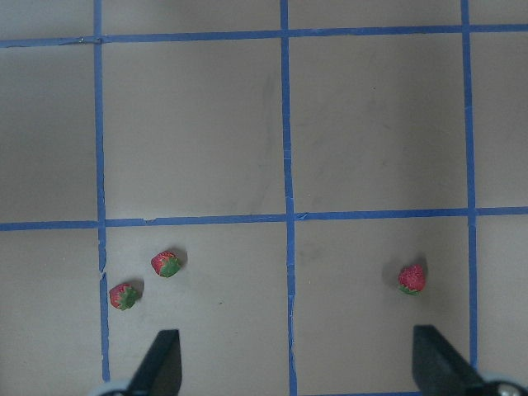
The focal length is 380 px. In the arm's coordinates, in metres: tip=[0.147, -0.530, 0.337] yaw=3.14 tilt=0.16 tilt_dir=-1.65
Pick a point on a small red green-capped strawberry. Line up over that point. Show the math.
Small red green-capped strawberry: at (166, 263)
Spot straight below the gripper: (274, 257)
Error right in the picture ≈ -0.133 m
Error up in the picture ≈ 0.000 m
Picture right, in the arm's axes = (cos(yaw), sin(yaw)) = (cos(3.14), sin(3.14)) = (-1.000, 0.002)
Picture up, in the arm's axes = (-sin(yaw), cos(yaw)) = (-0.002, -1.000)
Move = error right × picture right + error up × picture up = -0.133 × (-1.000, 0.002) + 0.000 × (-0.002, -1.000) = (0.133, 0.000) m
Target = tip + move = (0.147, -0.530) + (0.133, 0.000) = (0.280, -0.530) m
Distance to move = √(0.133² + 0.000²) = 0.133 m
Lined up to begin with (within 0.02 m)? 0.133 ≥ 0.02, so no
